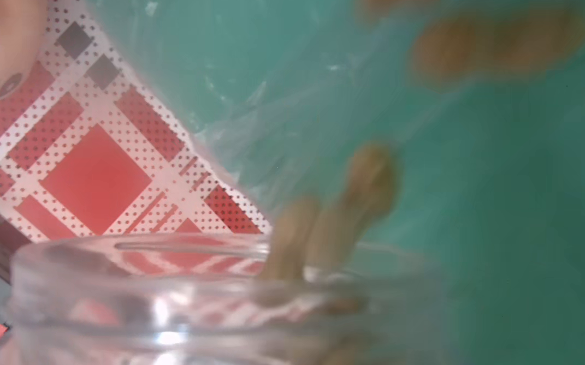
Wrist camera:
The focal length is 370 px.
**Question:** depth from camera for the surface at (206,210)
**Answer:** Estimated at 14.1 inches.

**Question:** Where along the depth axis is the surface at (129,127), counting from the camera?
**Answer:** Depth: 12.6 inches.

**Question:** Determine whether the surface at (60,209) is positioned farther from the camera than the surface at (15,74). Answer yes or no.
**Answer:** yes

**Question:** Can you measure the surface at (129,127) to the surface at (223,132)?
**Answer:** Straight line: 8.1 inches.

